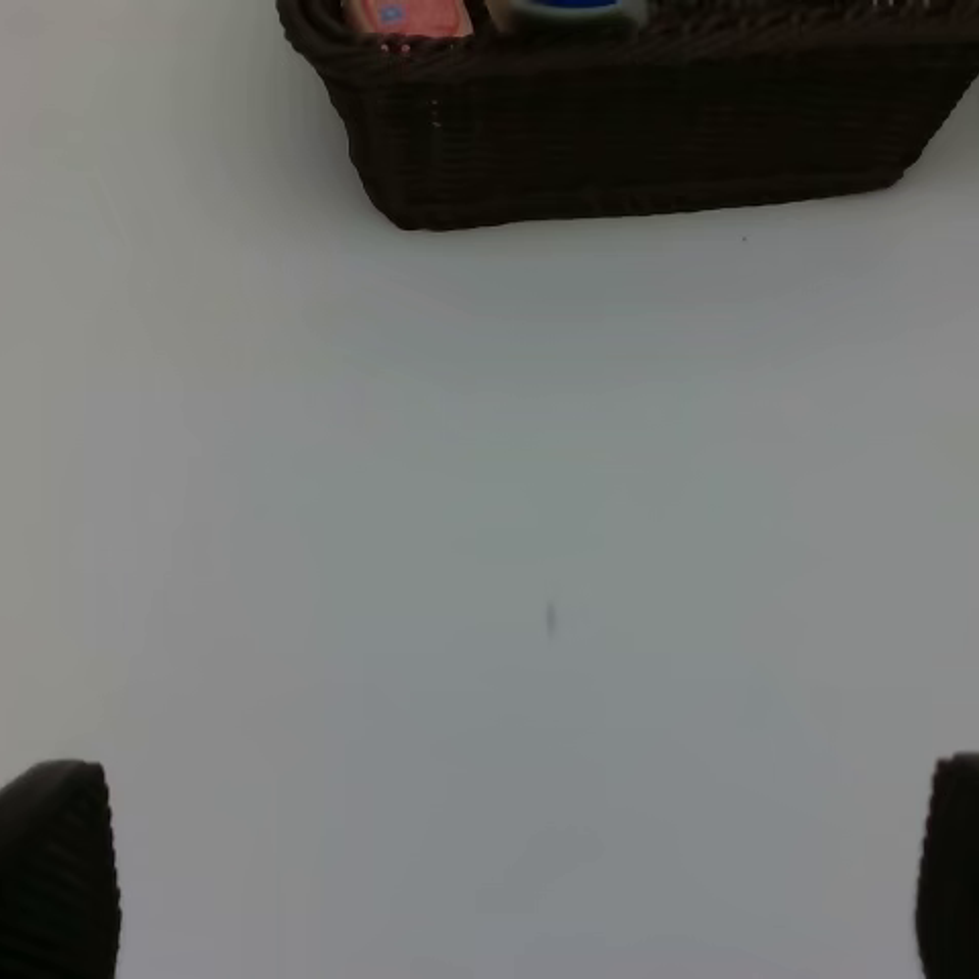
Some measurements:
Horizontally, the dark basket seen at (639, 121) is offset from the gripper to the right.
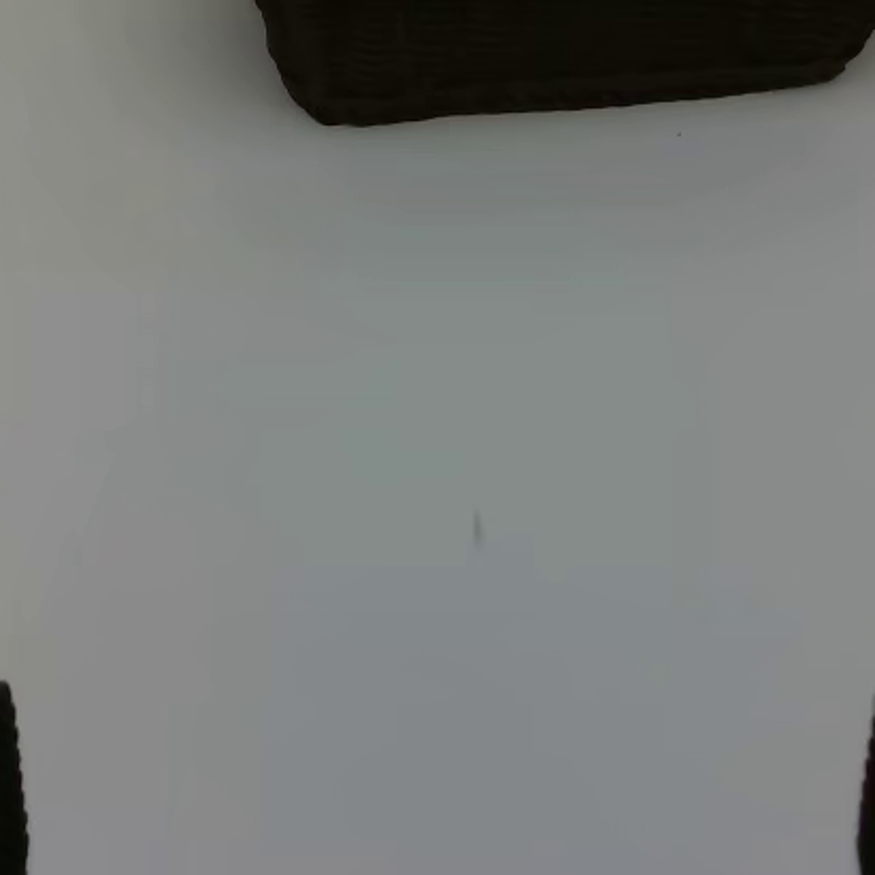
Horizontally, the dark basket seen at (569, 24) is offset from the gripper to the right.
